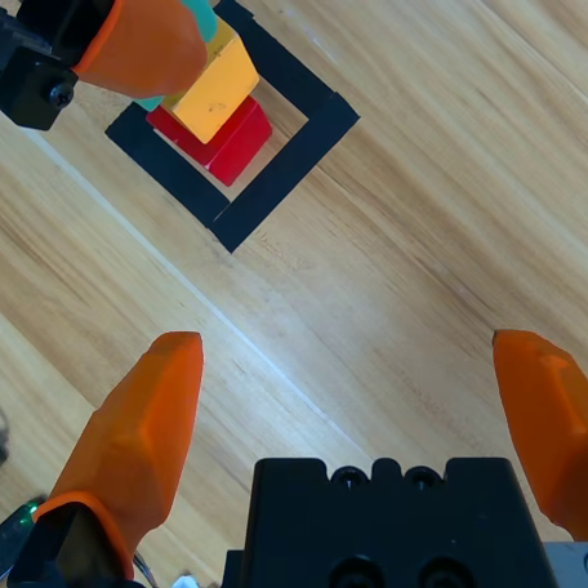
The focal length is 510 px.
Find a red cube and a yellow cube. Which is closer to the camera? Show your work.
Red cube: at (235, 145), depth ≈ 25.0 cm
Yellow cube: at (230, 78), depth ≈ 21.4 cm
Compare the depths: 21.4 < 25.0
Closer to the camera: yellow cube
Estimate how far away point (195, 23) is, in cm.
15.3
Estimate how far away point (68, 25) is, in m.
0.108
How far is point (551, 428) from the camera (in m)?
0.109
